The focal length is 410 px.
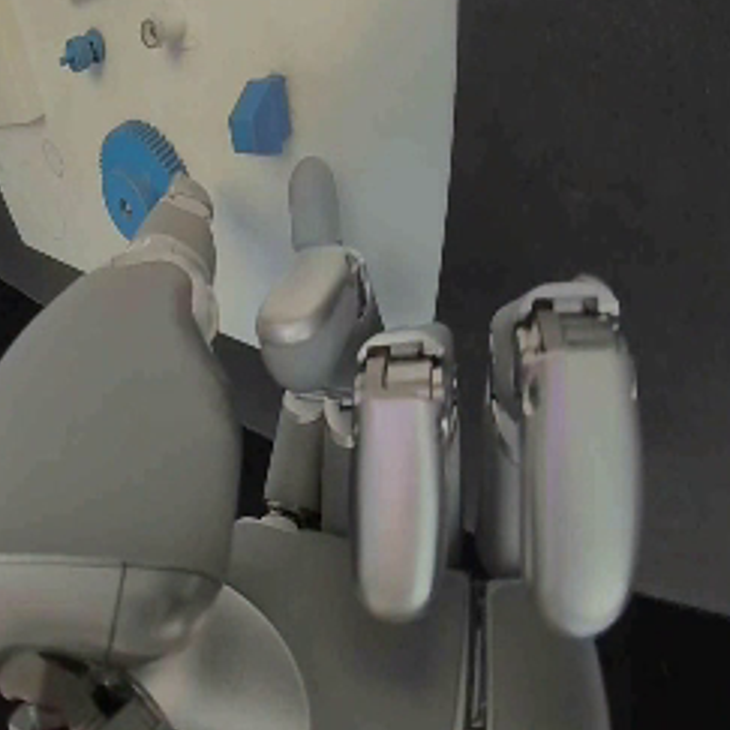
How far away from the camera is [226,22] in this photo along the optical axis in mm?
116

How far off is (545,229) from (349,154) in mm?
68

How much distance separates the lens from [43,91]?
0.531 ft

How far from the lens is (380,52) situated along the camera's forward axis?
110mm

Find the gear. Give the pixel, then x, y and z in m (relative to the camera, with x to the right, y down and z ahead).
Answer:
(142, 178), at (-0.097, -0.066, 0.155)

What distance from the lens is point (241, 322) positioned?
0.207 m

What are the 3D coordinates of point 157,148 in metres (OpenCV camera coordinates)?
(-0.088, -0.075, 0.151)

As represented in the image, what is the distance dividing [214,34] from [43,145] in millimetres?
170

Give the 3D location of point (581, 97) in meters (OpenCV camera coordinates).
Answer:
(0.065, -0.057, 0.101)

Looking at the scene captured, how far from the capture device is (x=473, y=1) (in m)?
0.094

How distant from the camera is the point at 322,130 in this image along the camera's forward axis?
0.131 m

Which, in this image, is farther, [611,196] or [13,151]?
[13,151]

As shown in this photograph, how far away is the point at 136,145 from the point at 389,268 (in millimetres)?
118

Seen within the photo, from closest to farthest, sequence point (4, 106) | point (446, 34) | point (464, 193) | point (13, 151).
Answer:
point (446, 34) < point (464, 193) < point (4, 106) < point (13, 151)

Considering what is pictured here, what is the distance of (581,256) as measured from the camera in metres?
0.128

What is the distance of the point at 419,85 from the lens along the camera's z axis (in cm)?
11.2

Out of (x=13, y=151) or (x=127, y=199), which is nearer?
(x=127, y=199)

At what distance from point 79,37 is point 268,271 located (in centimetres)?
12.6
